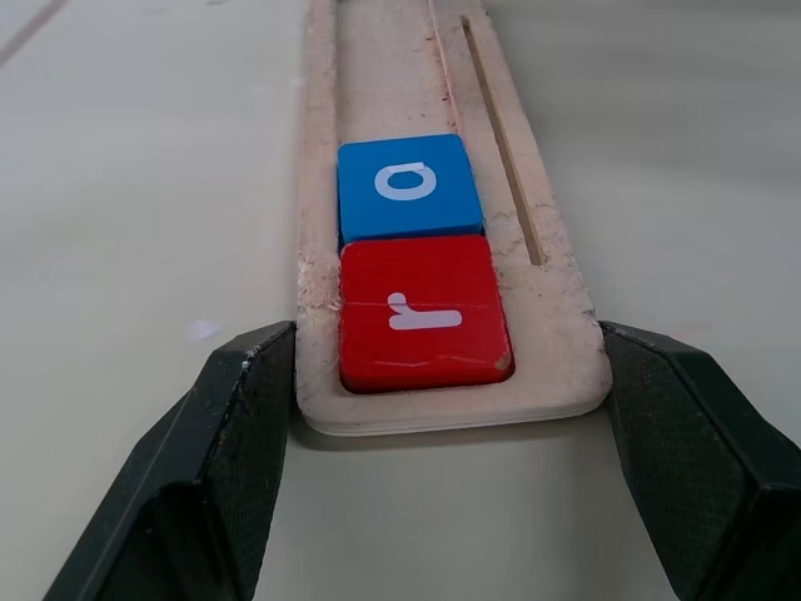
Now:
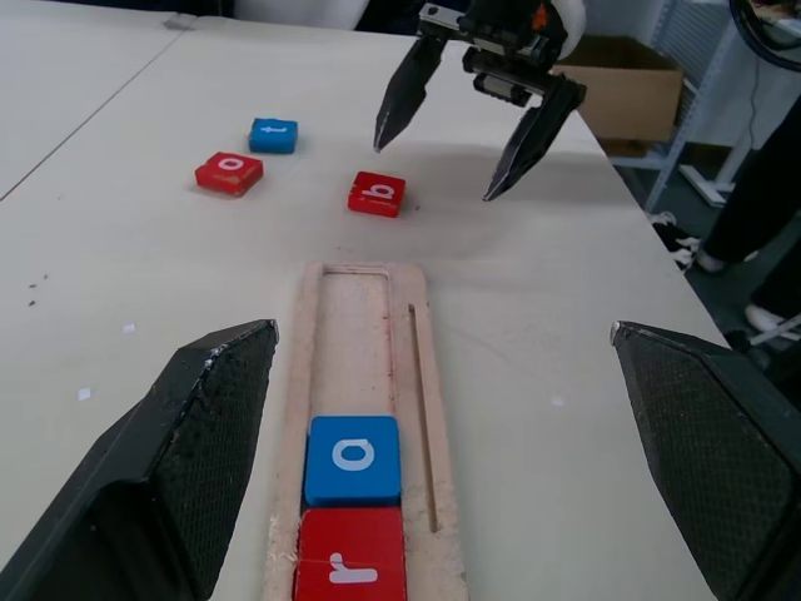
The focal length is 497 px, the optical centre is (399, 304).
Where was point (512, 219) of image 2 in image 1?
out of view
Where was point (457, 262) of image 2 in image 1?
out of view
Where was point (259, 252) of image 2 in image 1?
out of view
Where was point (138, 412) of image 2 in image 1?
on the gripper
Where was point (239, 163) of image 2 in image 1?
out of view
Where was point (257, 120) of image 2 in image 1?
out of view
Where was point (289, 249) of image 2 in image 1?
out of view
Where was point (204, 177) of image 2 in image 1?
out of view
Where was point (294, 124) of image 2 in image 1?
out of view
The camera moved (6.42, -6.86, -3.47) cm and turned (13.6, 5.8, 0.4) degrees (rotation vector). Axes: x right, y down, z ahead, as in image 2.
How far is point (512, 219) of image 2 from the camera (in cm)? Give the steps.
Match in image 1: out of view, so can't triangulate
Depth by eye ≈ 30.4 cm
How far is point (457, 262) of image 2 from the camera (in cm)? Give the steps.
Match in image 1: out of view, so can't triangulate
Depth by eye ≈ 26.7 cm
